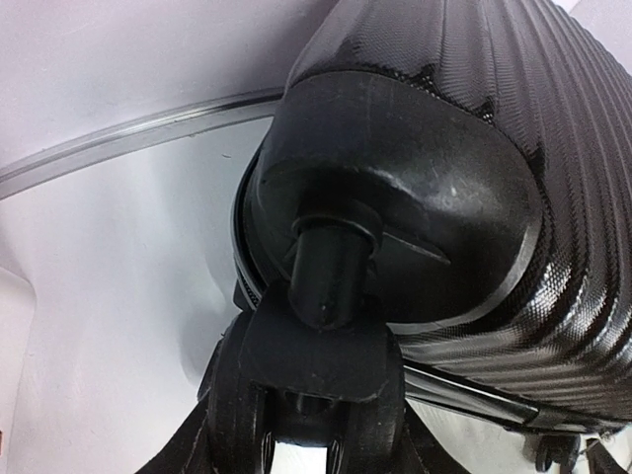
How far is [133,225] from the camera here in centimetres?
26.5

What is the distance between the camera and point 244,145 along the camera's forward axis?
1.051 feet

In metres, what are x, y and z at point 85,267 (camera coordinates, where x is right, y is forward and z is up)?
(-0.187, 0.242, -0.030)

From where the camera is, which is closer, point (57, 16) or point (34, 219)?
point (57, 16)

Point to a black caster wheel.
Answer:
[307, 396]

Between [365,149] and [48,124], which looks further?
[48,124]

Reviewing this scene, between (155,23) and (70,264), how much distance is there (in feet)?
0.715

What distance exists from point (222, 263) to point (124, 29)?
8.64 inches

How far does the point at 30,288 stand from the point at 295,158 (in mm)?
287

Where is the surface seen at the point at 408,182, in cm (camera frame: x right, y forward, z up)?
(2.0, 6.3, 1.0)

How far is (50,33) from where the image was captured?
182mm

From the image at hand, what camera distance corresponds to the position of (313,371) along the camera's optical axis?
0.199 feet

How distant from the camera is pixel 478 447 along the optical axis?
25.9 centimetres

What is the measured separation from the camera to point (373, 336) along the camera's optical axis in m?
0.066

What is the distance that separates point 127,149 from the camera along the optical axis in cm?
29.3

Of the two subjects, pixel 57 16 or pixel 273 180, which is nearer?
pixel 273 180

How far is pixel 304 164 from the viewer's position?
0.068 m

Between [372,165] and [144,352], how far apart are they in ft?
0.796
